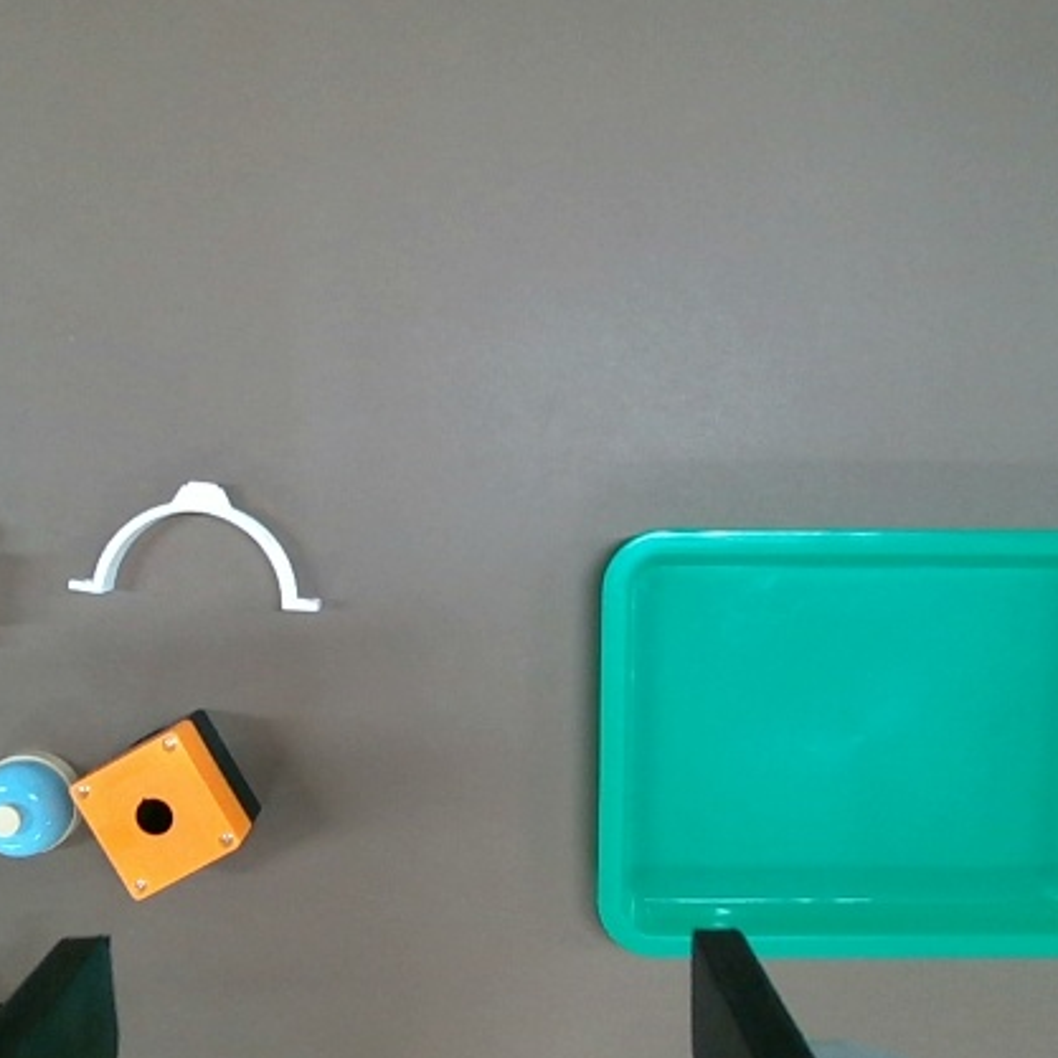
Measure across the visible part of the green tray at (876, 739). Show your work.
Physical size: about 26.4 cm
Edge pixels: (877, 531), (877, 955)
Size in pixels = 955 - 531 = 424 px
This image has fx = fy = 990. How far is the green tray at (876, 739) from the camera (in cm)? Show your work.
Depth = focal length * physical size / size in pixels = 990 * 26.4 / 424 = 61.6 cm
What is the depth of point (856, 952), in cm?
60.9
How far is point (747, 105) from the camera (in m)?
0.575
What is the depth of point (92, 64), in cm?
57.6
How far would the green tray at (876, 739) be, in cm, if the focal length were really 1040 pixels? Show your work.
Depth = focal length * physical size / size in pixels = 1040 * 26.4 / 424 = 64.8 cm
